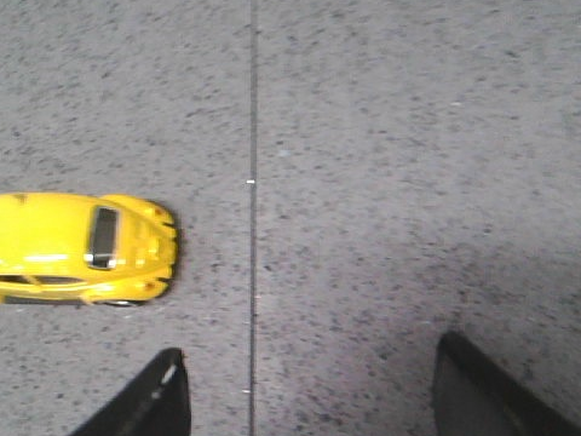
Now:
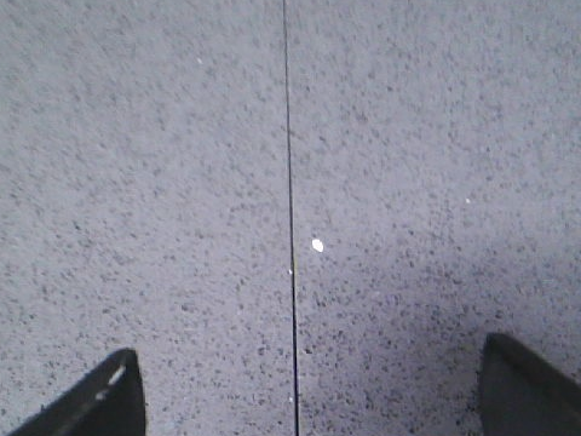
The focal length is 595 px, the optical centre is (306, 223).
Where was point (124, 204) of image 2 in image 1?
[68, 108]
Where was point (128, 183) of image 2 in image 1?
[74, 86]
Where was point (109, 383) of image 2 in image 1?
on the gripper
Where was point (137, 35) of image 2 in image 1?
out of view
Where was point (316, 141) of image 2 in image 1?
[284, 42]
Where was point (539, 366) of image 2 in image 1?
on the gripper
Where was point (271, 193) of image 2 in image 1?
[231, 97]
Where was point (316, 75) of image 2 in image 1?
out of view
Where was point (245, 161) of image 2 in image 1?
[203, 64]
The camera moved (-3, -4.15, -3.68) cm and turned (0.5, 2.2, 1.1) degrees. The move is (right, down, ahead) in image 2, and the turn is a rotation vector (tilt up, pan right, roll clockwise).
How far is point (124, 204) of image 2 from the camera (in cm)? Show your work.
In image 1: (68, 108)
Lens distortion: small
Corrected for the turn = (68, 108) rotated by (-0.5, -2.2, -1.1) degrees = (39, 116)
Disparity in y = 116 − 204 = -88 px
Pixels from centre = 116 − 223 = -107 px
Depth = (focal length × move down − pixels from centre × move ahead) / disparity = (595 × (-4.15) − (-107) × (-3.68)) / (-88) = (-2469.25 − 393.76) / (-88) = -2863.01 / (-88) = 32.5 cm
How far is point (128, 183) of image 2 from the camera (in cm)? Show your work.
In image 1: (74, 86)
Lens distortion: small
Corrected for the turn = (74, 86) rotated by (-0.5, -2.2, -1.1) degrees = (45, 94)
Disparity in y = 94 − 183 = -89 px
Pixels from centre = 94 − 223 = -129 px
Depth = (focal length × move down − pixels from centre × move ahead) / disparity = (595 × (-4.15) − (-129) × (-3.68)) / (-89) = (-2469.25 − 474.72) / (-89) = -2943.97 / (-89) = 33.1 cm
